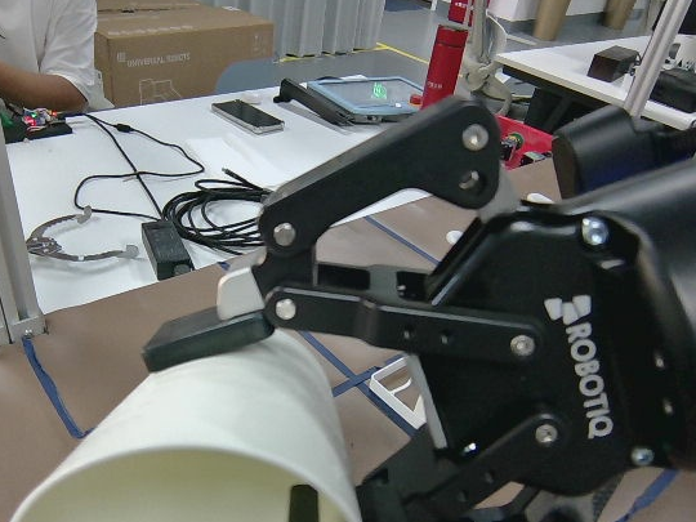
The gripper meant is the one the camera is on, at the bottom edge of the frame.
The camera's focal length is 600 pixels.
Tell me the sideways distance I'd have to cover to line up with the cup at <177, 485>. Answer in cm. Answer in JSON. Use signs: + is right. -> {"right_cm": -5.1}
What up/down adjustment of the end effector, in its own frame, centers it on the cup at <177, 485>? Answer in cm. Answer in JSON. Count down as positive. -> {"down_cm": -0.3}
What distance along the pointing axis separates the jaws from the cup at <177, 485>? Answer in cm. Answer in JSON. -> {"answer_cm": 1.6}
